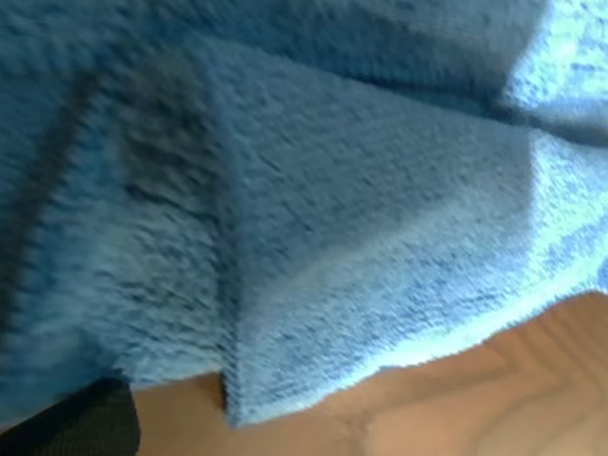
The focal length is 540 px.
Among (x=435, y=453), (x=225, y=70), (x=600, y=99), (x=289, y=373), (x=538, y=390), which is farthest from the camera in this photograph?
(x=538, y=390)

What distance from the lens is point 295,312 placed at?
10.4cm

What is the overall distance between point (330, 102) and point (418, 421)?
145 millimetres

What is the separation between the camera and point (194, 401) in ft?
0.41

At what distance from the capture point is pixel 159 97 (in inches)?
3.32

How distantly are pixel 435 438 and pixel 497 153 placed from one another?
14.0cm

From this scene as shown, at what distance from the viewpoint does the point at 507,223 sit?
124 millimetres

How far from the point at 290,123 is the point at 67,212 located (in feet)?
0.12

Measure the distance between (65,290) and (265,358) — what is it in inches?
1.48

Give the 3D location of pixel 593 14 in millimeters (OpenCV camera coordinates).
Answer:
(80, -59, 138)

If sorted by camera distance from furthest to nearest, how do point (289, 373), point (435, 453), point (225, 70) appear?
point (435, 453) → point (289, 373) → point (225, 70)

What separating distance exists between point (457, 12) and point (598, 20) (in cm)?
5.8

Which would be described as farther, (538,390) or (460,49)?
(538,390)

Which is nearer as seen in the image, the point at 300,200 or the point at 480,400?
the point at 300,200

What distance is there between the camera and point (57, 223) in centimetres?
8.8

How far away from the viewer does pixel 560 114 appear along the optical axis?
160mm

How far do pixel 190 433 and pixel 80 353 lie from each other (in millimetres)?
42

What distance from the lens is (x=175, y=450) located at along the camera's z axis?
12.9 centimetres

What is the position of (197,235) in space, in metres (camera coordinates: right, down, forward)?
(-0.017, 0.001, 0.093)

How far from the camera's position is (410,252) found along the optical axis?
11.2 centimetres

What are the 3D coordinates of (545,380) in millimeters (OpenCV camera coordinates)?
(127, 80, 272)

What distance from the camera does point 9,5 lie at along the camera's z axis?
0.248 feet
